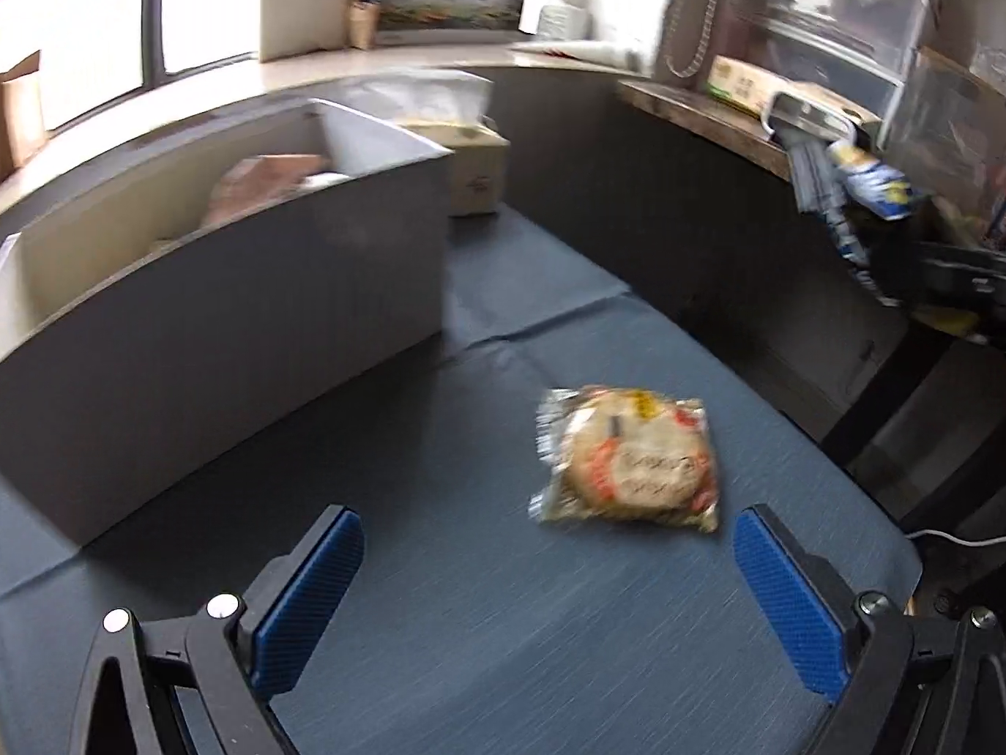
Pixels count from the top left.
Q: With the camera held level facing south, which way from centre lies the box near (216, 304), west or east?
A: East
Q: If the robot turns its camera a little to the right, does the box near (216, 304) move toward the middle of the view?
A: No
